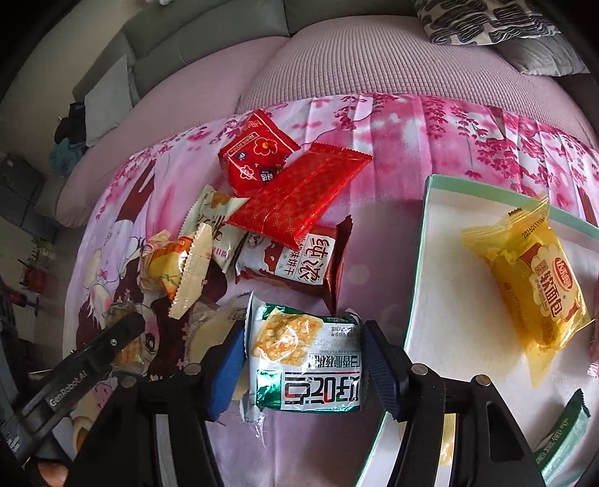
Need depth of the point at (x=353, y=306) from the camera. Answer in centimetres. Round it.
14 cm.
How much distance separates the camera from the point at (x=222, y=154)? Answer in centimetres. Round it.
16 cm.
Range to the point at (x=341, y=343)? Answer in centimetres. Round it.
11 cm.
